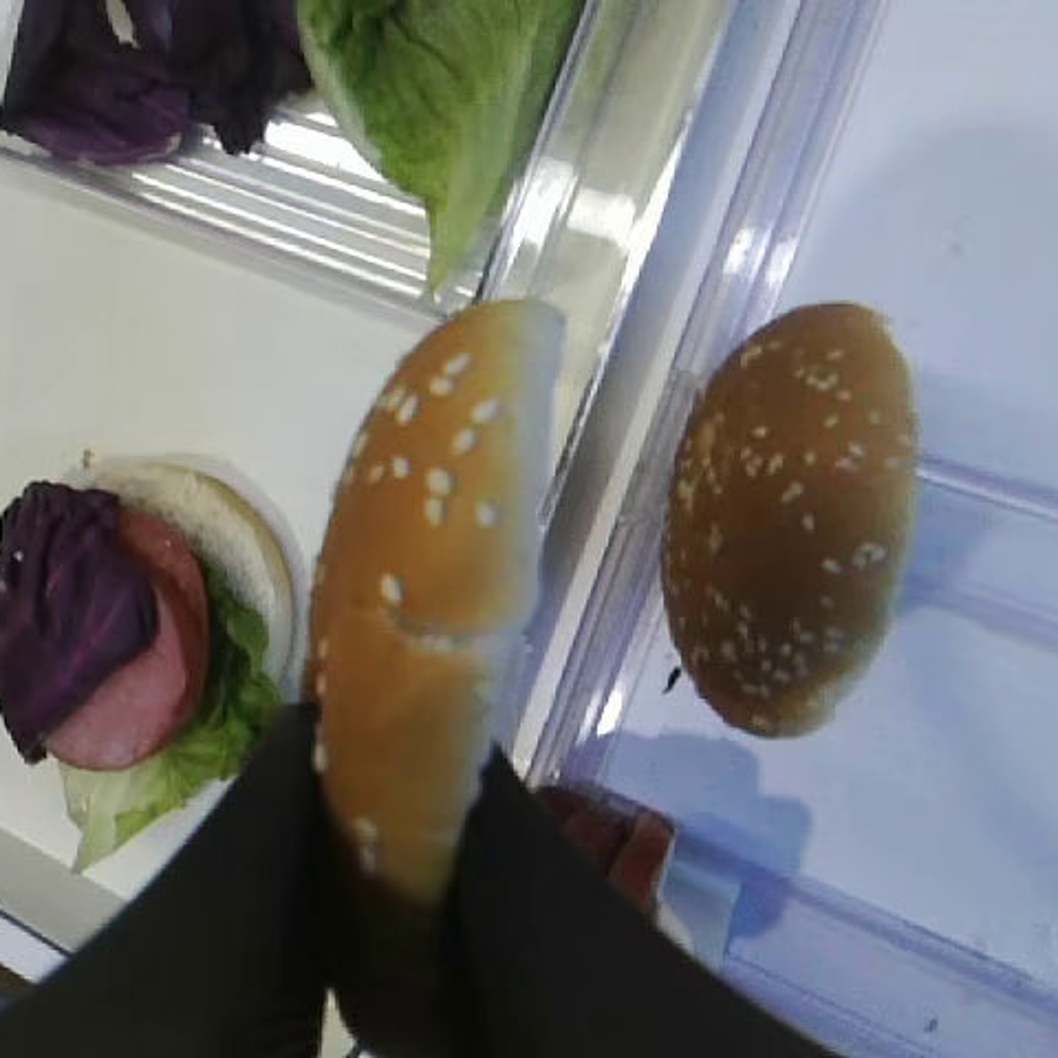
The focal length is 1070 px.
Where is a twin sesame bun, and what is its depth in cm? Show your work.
Pixel: (428, 563)
Endpoints: (354, 851), (500, 302)
Size in the image = sqrt((500 - 354)^2 + (851 - 302)^2) = 568 px
Physical size: about 5.1 cm
Distance = focal length * physical size / size in the image = 1070 * 5.1 / 568 = 9.6 cm
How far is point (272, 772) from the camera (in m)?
0.100
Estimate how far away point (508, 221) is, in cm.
29.0
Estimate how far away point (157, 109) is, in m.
0.321
